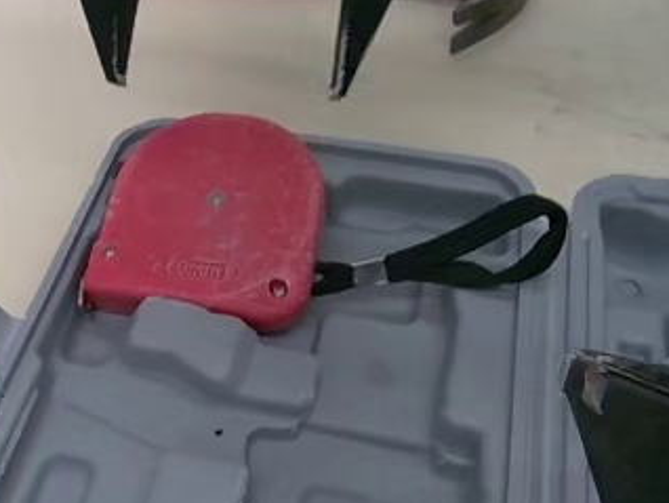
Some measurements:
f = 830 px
Does the spot at (493, 182) fall at a range of less than 58 centimetres from the camera?
Yes
Does the spot at (114, 390) fall at a range of less than 48 centimetres from the camera?
Yes
Does the spot at (207, 384) fall at a range of less than 9 centimetres from the camera?
No
